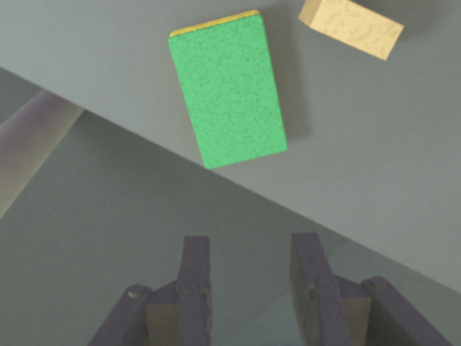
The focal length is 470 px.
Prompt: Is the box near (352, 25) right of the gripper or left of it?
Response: Relative to the end effector, the box near (352, 25) falls on the right.

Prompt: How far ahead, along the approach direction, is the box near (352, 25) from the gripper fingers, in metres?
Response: Along the gripper's pointing direction, the box near (352, 25) lies ahead of the fingertips by 0.212 metres.

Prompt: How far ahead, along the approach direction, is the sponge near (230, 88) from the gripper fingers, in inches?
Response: The gripper's remaining advance to be level with the sponge near (230, 88) is 9.2 inches.

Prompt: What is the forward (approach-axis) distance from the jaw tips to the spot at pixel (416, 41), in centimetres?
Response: Along where the gripper points, the separation between its tips and the spot at pixel (416, 41) is 26.6 centimetres.

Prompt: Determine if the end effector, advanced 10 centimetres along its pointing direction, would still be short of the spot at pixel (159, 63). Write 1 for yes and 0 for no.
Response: 1

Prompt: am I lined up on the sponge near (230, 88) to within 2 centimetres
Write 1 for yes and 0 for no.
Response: 1

